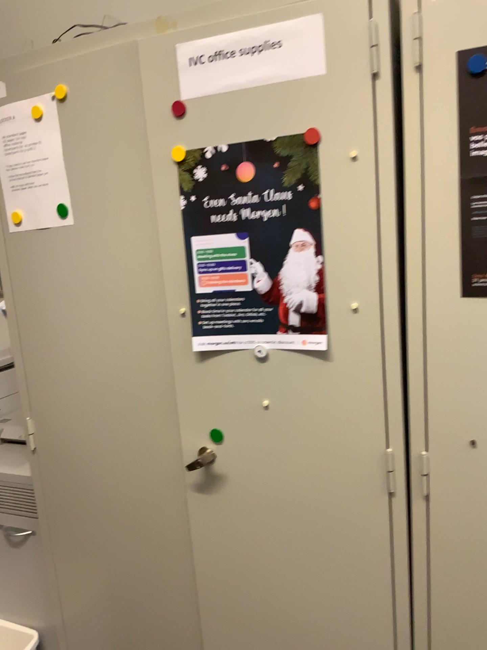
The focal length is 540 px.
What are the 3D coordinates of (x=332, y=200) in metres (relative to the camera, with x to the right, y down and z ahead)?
(0.17, -0.22, 1.04)

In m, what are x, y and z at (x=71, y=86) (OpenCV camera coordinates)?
(-0.38, -0.52, 1.22)

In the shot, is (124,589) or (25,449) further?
(25,449)

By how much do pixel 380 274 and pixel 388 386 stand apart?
220mm

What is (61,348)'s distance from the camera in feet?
4.48

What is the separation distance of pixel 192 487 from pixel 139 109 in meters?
0.85

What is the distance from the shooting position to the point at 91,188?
1.24 metres

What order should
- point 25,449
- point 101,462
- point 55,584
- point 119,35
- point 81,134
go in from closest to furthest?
point 119,35 < point 81,134 < point 101,462 < point 55,584 < point 25,449

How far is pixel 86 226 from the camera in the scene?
4.14ft

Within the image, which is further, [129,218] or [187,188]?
[129,218]

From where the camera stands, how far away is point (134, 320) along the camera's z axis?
125cm

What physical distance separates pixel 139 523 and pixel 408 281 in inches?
34.7

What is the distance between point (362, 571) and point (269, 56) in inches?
41.9

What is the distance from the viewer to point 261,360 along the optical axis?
115 cm

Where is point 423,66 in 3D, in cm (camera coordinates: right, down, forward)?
(31, -44, 94)

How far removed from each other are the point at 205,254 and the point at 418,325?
45 centimetres

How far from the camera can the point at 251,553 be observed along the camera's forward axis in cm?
124

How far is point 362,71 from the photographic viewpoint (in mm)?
980

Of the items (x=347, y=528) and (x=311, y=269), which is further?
(x=347, y=528)

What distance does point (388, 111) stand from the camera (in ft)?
3.20

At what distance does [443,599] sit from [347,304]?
634mm

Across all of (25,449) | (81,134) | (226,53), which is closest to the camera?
(226,53)

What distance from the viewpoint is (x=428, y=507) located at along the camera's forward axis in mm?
1084
